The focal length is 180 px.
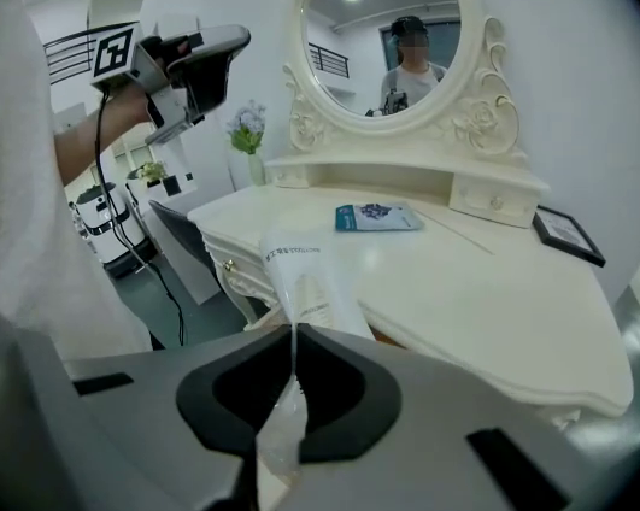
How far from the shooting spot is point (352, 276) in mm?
216

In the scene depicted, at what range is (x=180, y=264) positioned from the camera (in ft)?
3.188

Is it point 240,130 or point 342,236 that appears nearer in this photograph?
point 342,236

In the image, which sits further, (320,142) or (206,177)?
(206,177)

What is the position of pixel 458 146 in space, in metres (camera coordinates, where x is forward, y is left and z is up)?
(0.328, -0.327, 0.239)

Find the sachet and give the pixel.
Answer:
[299,288]

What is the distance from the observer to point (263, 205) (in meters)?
0.471

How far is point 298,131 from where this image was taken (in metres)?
0.548

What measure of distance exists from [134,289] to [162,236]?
122.9 cm

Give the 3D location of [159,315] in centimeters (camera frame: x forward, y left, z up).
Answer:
(110.0, 123.7, -50.6)

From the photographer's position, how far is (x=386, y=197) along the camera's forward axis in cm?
42.3

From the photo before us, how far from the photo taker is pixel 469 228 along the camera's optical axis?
0.270 m

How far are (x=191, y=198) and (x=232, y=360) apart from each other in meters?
1.211

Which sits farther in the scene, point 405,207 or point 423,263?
point 405,207

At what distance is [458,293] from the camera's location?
0.173 meters

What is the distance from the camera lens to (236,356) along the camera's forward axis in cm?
6.8

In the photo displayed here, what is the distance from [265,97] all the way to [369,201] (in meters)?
0.621

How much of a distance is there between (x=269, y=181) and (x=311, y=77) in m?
0.403
